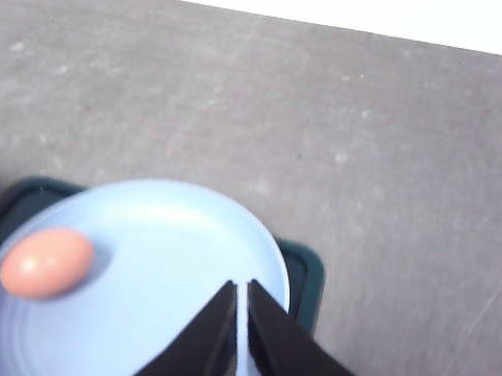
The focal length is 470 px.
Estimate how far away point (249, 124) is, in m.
0.49
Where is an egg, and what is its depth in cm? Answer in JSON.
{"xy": [49, 260], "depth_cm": 30.2}
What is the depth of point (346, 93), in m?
0.54
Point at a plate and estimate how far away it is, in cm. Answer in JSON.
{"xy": [170, 239], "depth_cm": 36.2}
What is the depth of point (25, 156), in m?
0.44
